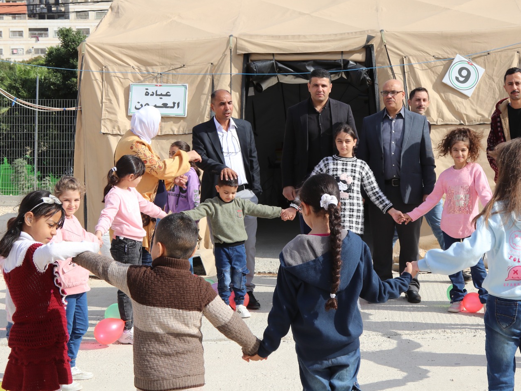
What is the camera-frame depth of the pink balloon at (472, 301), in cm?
489.8
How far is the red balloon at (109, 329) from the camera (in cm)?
425.0
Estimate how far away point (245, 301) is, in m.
4.883
